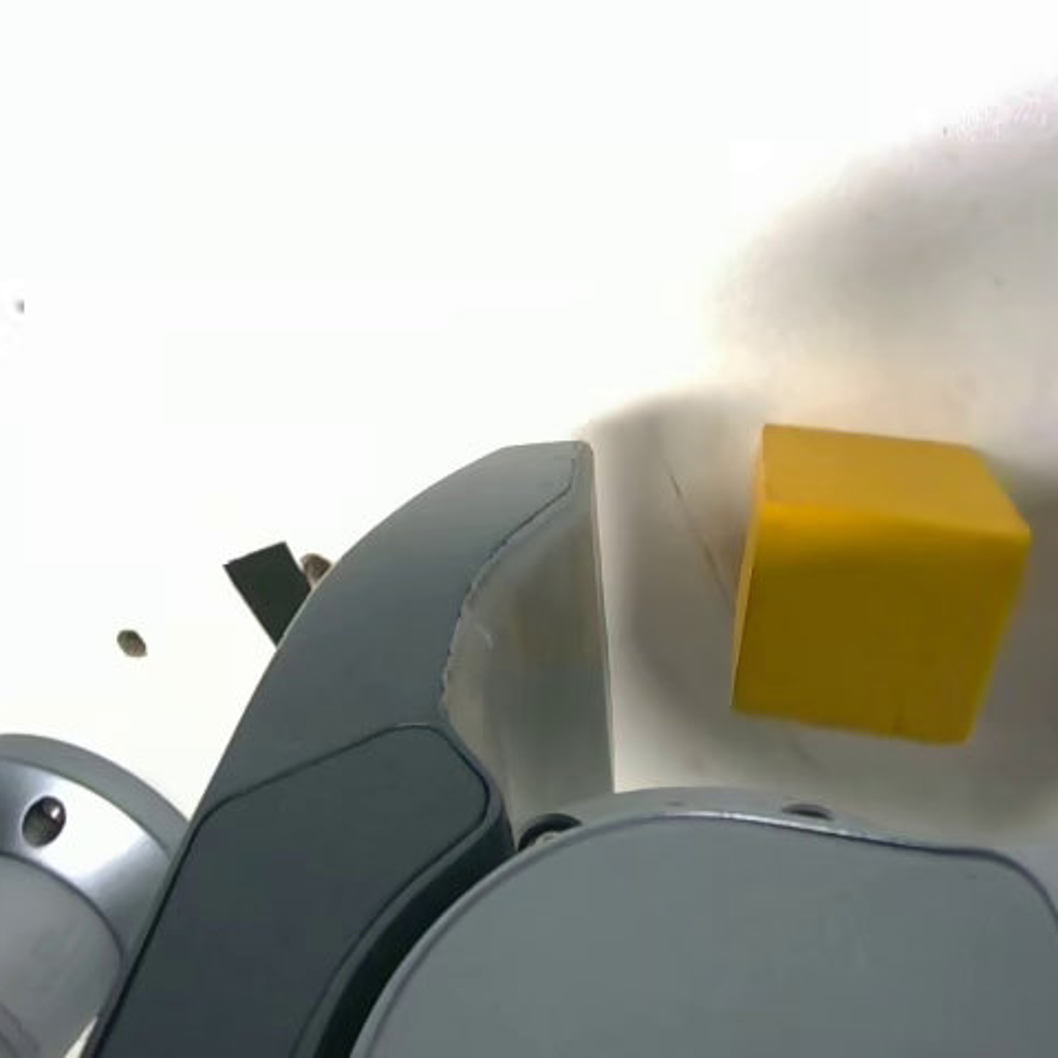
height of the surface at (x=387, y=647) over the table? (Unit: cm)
10.0
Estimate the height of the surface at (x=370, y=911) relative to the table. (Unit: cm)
12.5
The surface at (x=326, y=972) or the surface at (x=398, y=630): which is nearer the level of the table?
surface at (x=398, y=630)
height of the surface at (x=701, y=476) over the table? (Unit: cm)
0.0
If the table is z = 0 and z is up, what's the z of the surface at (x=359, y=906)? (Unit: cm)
12.5
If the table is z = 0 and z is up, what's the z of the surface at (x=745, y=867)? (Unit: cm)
12.2
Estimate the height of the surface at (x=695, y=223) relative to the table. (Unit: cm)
0.0
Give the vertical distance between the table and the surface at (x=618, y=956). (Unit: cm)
12.8
